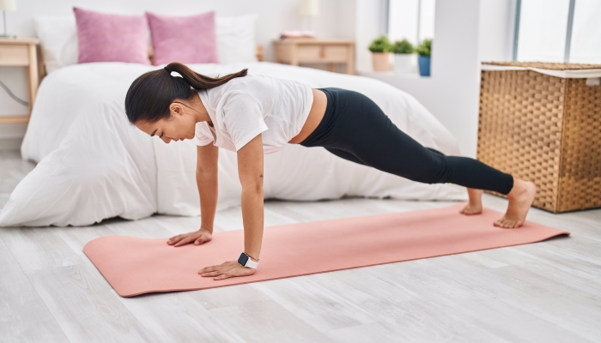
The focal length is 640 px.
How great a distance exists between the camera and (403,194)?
313cm

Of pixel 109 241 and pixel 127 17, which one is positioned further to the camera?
pixel 127 17

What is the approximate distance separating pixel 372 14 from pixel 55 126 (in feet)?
9.73

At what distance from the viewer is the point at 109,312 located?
5.53 feet

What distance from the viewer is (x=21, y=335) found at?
5.08 feet

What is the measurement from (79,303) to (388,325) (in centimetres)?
83

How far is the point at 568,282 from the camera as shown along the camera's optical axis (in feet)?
6.53

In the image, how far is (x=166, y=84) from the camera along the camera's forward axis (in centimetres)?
186

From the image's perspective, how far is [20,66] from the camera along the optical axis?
177 inches

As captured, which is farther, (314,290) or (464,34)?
(464,34)

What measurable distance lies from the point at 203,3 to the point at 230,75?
131 inches

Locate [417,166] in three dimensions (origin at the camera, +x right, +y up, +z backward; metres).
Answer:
(0.41, 0.02, -2.23)

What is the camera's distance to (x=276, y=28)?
541cm

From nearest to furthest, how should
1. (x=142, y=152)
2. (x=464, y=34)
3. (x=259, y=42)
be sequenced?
(x=142, y=152) < (x=464, y=34) < (x=259, y=42)

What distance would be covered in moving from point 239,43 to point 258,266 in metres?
3.11

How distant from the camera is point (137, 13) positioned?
4836 millimetres

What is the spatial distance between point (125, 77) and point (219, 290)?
161 centimetres

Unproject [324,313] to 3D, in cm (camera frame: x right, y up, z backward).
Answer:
(6, -38, -171)

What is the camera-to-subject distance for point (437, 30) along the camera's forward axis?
405cm

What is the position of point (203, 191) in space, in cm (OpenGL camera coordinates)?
(-34, -7, -224)

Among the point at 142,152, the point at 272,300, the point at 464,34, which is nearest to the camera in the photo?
the point at 272,300

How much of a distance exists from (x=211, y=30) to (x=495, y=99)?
2296 mm

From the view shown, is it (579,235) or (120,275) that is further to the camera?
(579,235)
